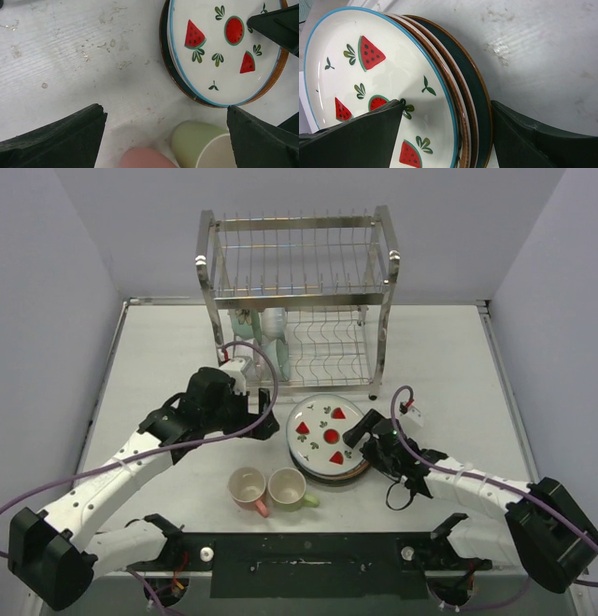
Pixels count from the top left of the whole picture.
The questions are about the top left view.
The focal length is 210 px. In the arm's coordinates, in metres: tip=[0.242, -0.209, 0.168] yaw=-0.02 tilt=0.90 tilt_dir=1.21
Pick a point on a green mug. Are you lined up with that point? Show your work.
Green mug: at (200, 145)
Where the gripper would land, going straight down: (126, 90)
Error right in the picture ≈ 0.068 m
Error up in the picture ≈ -0.058 m
Picture right, in the arm's axes = (cos(yaw), sin(yaw)) = (cos(-0.02), sin(-0.02)) = (1.000, -0.020)
Picture up, in the arm's axes = (-sin(yaw), cos(yaw)) = (0.020, 1.000)
Move = error right × picture right + error up × picture up = 0.068 × (1.000, -0.020) + (-0.058) × (0.020, 1.000) = (0.067, -0.059) m
Target = tip + move = (0.242, -0.209) + (0.067, -0.059) = (0.309, -0.268) m
Distance to move = √(0.067² + (-0.059)²) = 0.089 m
Lined up (within 0.02 m)? 0.089 ≥ 0.02, so no
